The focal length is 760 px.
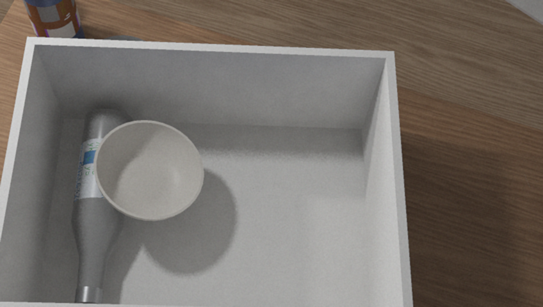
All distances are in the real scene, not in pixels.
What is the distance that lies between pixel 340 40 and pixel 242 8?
0.298 meters

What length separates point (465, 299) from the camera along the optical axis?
2.944 ft

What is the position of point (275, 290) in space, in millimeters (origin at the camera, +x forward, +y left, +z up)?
(886, -5, -160)

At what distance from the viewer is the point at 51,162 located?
0.912m

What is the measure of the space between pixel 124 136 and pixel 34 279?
18.9cm

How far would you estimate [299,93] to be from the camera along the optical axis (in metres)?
0.908

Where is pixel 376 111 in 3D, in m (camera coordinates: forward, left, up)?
(0.888, -0.122, 0.049)

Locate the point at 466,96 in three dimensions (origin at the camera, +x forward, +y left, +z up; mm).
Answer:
(2111, -540, 157)

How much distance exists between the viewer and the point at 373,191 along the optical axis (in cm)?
88.7

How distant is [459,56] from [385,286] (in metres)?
1.488

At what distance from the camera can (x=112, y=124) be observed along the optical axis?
0.904m

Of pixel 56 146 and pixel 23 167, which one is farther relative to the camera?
pixel 56 146

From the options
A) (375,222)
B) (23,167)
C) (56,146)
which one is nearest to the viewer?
(23,167)

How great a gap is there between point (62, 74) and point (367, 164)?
377 mm

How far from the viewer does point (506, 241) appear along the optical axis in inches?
36.72

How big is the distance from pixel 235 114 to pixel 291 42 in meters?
1.236

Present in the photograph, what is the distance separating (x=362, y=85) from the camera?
0.890 meters

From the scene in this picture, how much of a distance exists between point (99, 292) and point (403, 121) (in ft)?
1.450

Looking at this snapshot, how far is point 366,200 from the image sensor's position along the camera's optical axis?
3.060 feet

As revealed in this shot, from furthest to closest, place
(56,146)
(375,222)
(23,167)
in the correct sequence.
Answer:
(56,146)
(375,222)
(23,167)

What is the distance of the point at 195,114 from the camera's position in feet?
3.139

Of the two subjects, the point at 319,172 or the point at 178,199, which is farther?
the point at 319,172
